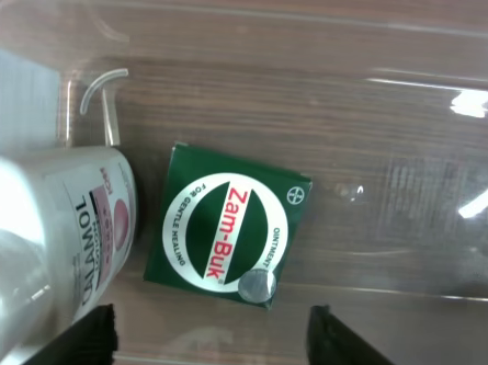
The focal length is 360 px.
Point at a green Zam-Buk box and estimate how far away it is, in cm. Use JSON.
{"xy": [236, 198], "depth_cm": 15.7}
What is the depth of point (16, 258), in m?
0.09
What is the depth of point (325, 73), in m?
0.18
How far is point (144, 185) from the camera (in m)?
0.19
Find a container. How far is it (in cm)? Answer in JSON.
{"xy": [389, 97], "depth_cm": 18.0}
